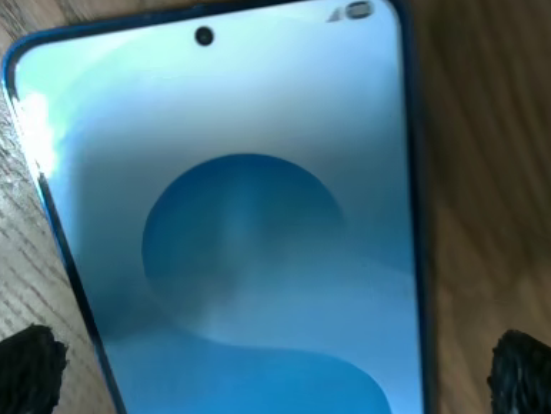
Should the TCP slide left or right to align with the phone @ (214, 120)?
left
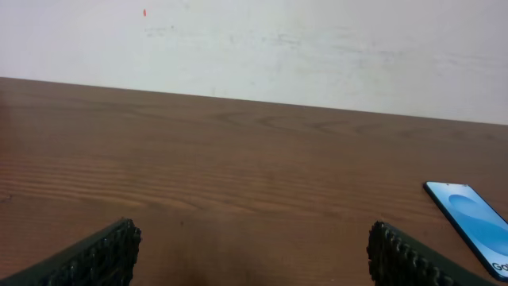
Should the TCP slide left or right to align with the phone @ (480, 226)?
right
